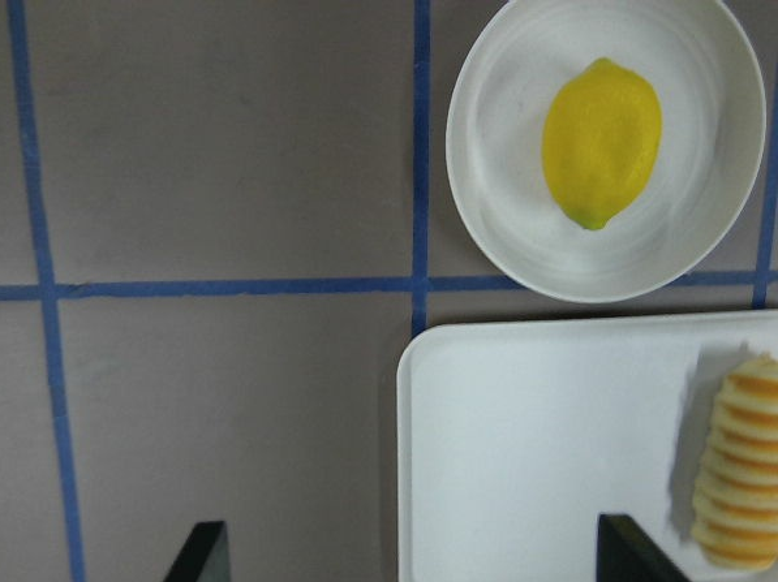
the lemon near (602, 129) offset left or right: right: 11.8 cm
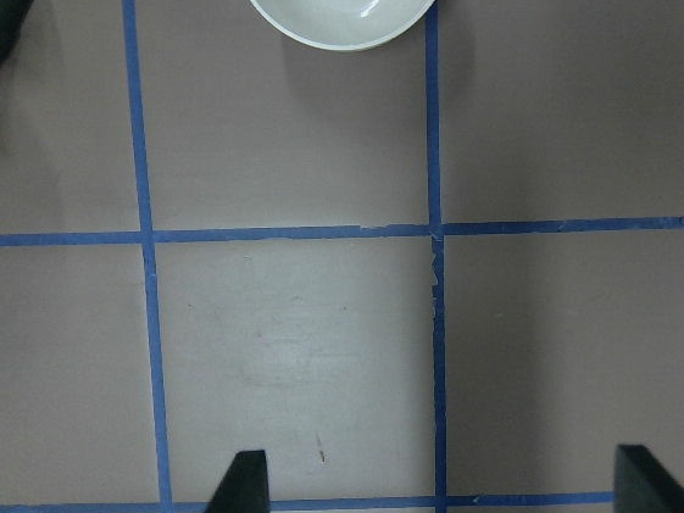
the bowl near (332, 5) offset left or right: left: 6.4 cm
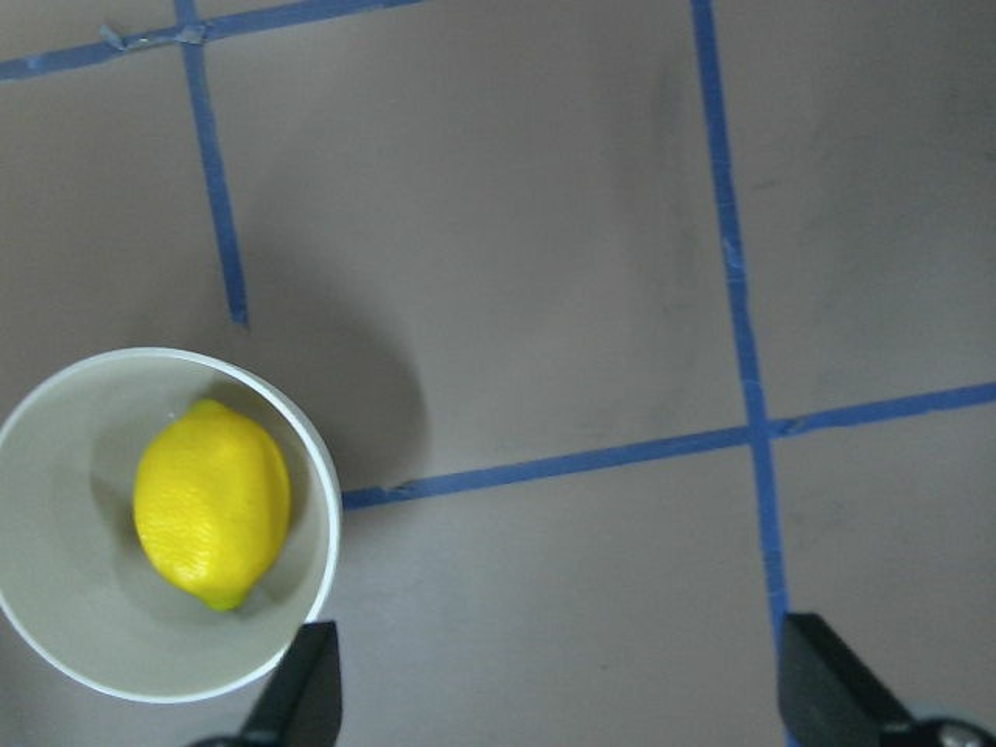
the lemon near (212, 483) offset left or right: left: 13.6 cm
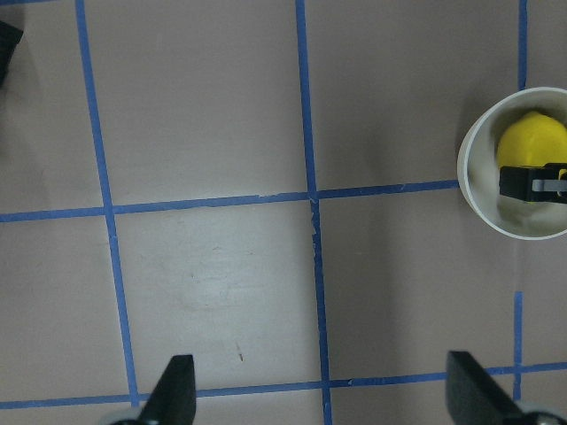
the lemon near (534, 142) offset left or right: right: 23.9 cm
